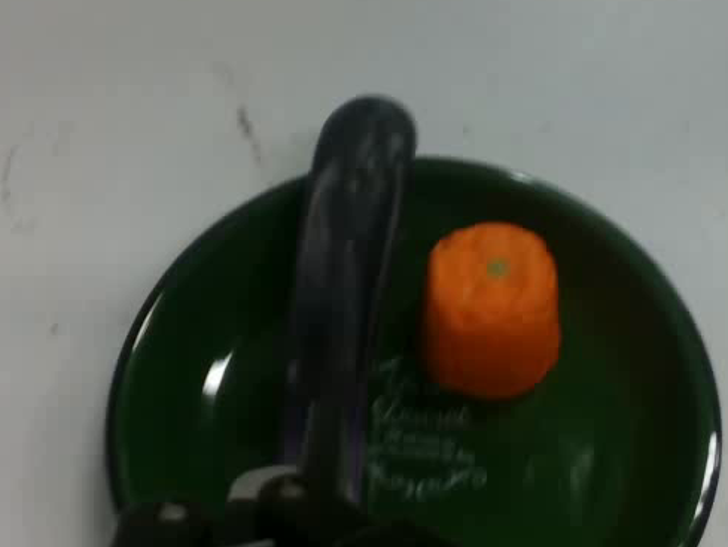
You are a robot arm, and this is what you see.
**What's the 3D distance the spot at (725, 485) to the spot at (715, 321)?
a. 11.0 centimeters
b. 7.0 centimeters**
b

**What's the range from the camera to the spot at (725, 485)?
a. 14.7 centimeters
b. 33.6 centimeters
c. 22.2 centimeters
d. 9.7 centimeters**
b

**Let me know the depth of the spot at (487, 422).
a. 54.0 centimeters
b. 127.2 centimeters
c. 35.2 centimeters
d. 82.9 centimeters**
c

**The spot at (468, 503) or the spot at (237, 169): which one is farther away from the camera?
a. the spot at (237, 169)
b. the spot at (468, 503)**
a

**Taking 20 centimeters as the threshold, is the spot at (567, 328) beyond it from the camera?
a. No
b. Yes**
b

